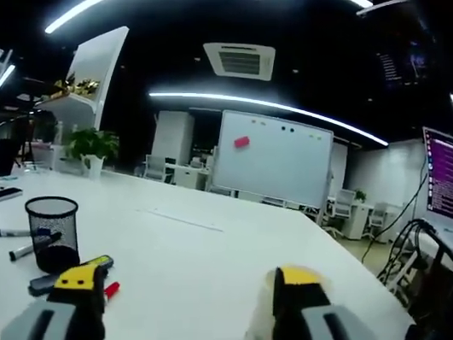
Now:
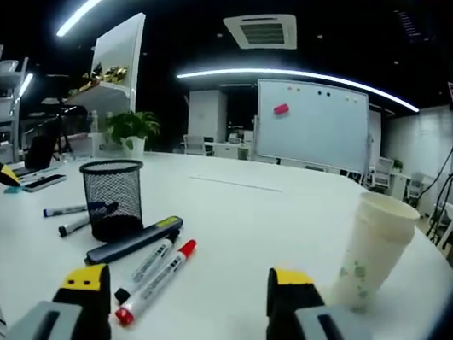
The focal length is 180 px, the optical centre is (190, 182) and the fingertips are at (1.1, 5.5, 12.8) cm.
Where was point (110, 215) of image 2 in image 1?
[53, 245]
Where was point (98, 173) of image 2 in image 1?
[39, 216]
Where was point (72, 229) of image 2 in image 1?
[20, 255]
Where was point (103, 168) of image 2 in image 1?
[43, 211]
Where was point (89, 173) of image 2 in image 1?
[32, 215]
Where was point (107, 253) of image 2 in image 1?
[46, 284]
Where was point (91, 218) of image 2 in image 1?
[35, 247]
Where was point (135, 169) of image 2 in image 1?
[72, 214]
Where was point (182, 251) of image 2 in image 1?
[106, 292]
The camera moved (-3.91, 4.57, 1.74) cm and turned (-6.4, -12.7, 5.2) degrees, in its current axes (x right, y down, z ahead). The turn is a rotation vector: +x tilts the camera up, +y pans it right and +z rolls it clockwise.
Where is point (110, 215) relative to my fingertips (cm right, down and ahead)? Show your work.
In image 1: (53, 245)
Lens distortion: too large to triangulate
Estimated depth ≈ 20.4 cm
Right of the camera ≈ -9.8 cm
Down from the camera ≈ 4.0 cm
Offset = (right, down, depth) - fingertips = (-9.8, 4.0, 20.4) - (1.1, 5.5, 12.8) = (-10.9, -1.5, 7.6) cm
If I closed now, would that point be between the fingertips? no
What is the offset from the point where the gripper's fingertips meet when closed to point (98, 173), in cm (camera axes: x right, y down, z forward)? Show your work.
In image 1: (39, 216)
Lens distortion: too large to triangulate
Estimated depth ≈ 18.5 cm
Right of the camera ≈ -10.4 cm
Down from the camera ≈ -1.0 cm
Offset = (right, down, depth) - fingertips = (-10.4, -1.0, 18.5) - (1.1, 5.5, 12.8) = (-11.5, -6.5, 5.7) cm
If I closed now, would that point be between the fingertips? no
